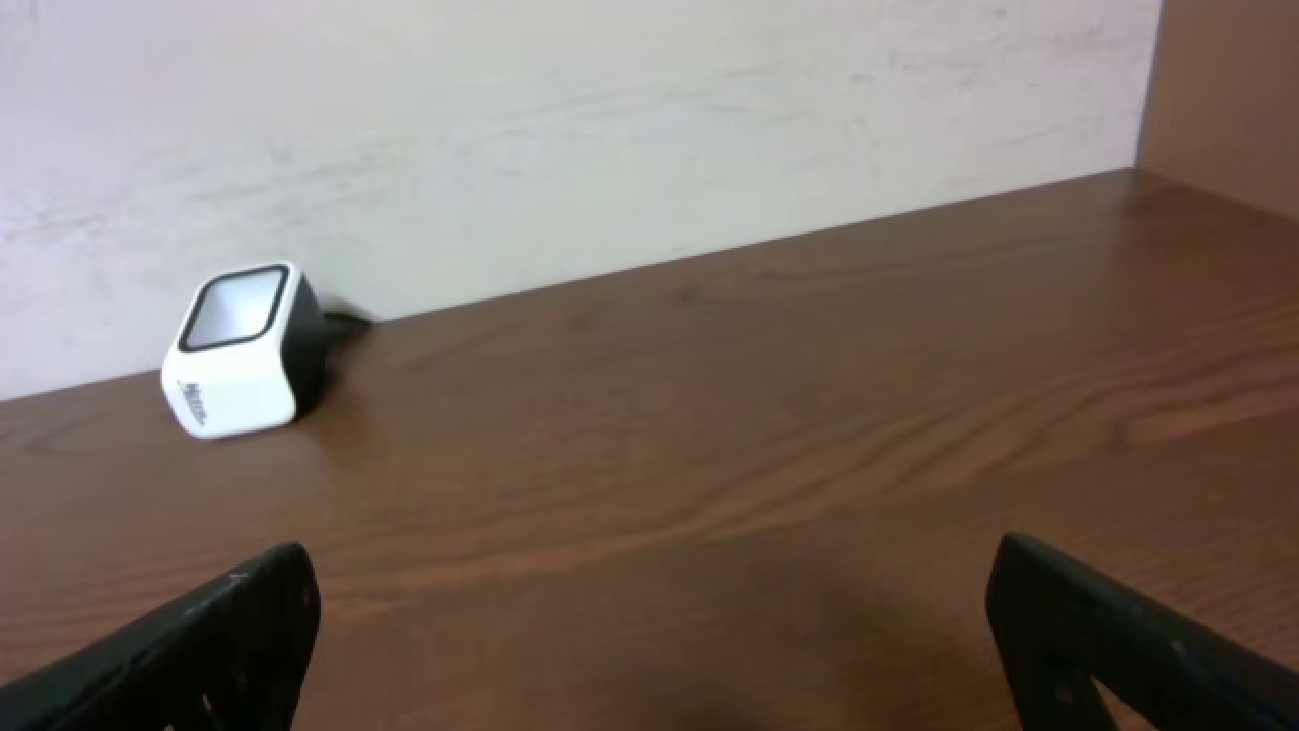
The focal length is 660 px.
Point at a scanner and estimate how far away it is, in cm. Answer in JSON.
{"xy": [240, 350], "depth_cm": 44.9}
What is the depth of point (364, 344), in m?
0.583
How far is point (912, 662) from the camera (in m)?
0.245
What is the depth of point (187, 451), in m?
0.478
